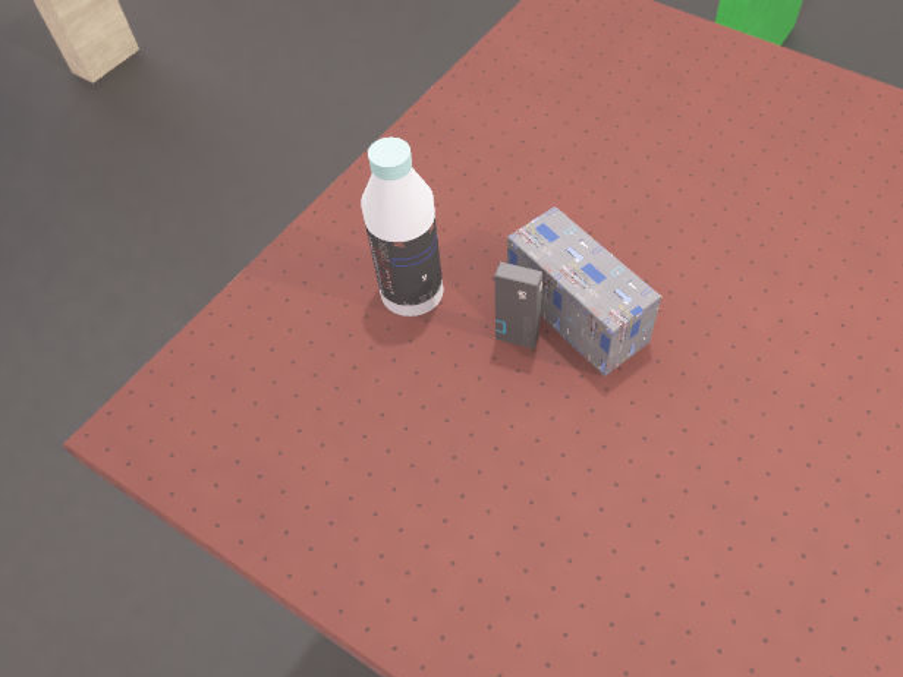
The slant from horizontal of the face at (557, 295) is 90°.
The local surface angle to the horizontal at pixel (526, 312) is 90°.
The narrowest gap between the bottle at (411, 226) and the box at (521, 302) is 0.059 metres.
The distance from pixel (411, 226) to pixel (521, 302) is 0.102 metres.
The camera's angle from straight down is 34°.
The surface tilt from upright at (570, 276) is 90°.
